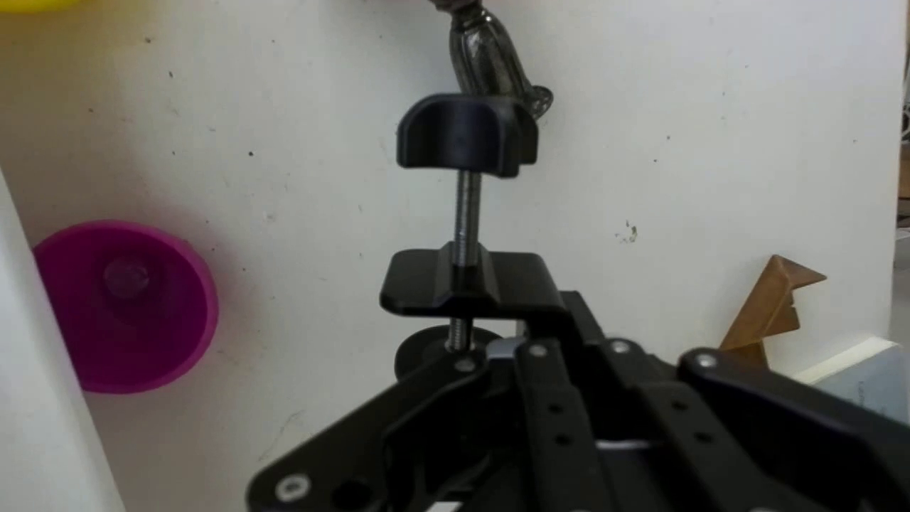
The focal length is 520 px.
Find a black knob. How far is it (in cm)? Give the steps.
Position in the image: (455, 135)
Edge pixels: (463, 171), (470, 95)
Size in pixels = √((470 - 463)² + (171 - 95)²) = 76 px
True size ≈ 1.8 cm
Distance from the camera = focal length × true size / size in pixels = 520 × 1.8 / 76 = 12.3 cm
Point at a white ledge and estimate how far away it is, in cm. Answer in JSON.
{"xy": [35, 355], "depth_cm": 13.9}
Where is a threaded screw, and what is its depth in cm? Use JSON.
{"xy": [466, 220], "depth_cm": 14.8}
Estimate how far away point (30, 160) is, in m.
0.19
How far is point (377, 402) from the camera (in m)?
0.10
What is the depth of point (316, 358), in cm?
23.3
